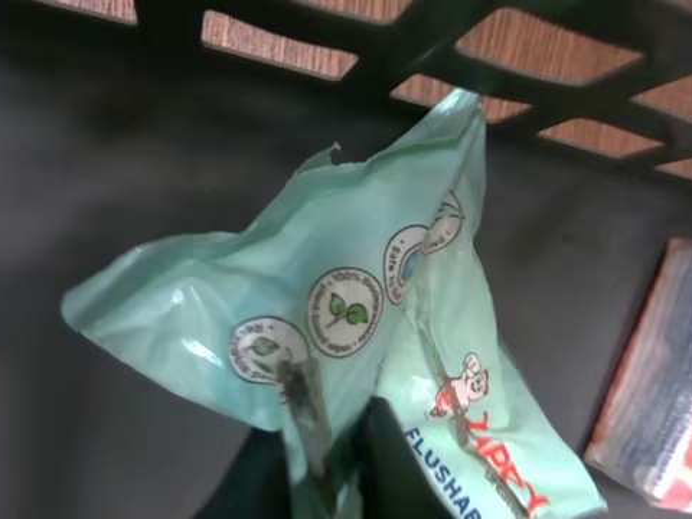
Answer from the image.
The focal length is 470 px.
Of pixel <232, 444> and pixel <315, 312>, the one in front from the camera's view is pixel <315, 312>.
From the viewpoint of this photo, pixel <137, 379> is 10.1 centimeters away.
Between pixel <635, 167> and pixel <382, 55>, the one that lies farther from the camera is pixel <635, 167>.
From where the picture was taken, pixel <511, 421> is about 10.4 centimeters away.
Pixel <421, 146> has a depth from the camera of 9.3 centimeters.
